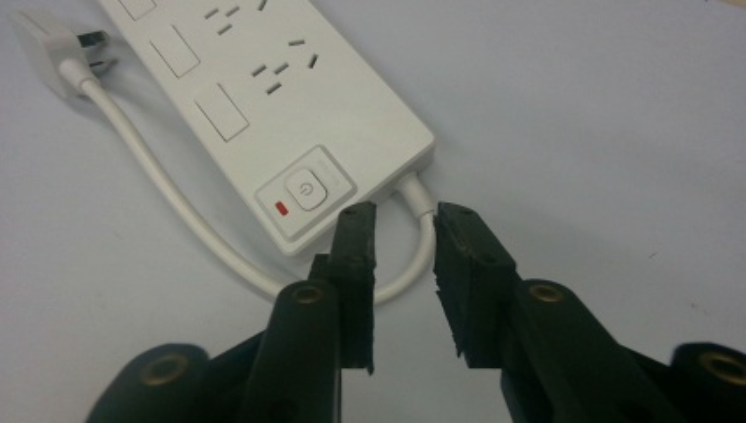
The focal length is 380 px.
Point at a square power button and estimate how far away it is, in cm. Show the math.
Position in the image: (303, 189)
Edge pixels: (293, 172), (320, 205)
Size in the image = √((320 − 293)² + (205 − 172)²) = 43 px
True size ≈ 1.9 cm
Depth = focal length × true size ÷ size in the image = 380 × 1.9 ÷ 43 = 16.8 cm
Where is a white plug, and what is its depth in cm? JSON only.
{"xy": [53, 41], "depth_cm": 18.3}
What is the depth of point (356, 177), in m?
0.169
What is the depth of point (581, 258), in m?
0.178
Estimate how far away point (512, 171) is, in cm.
19.0
